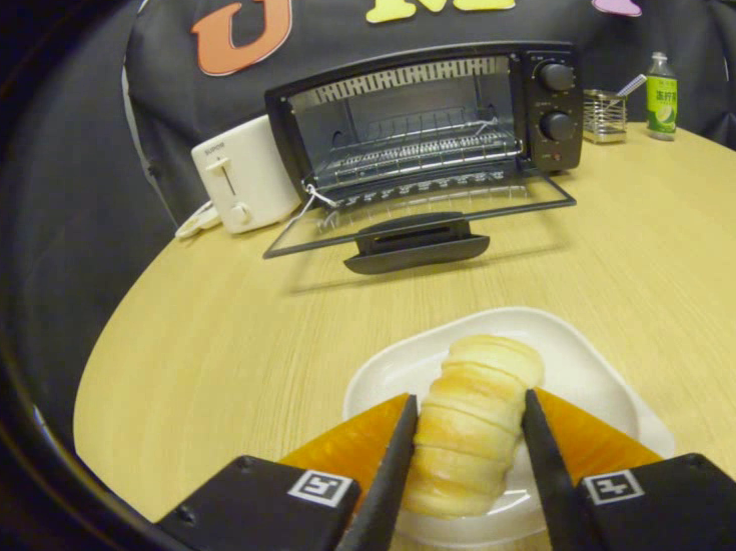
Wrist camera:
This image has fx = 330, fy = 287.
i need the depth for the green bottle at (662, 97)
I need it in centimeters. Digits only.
28.7
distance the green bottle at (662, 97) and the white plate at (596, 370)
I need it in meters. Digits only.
0.542
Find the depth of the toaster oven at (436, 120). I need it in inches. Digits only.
18.1
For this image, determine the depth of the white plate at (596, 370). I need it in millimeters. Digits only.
129
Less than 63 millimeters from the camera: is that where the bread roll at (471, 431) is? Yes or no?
No.
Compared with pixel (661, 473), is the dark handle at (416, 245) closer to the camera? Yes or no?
No.
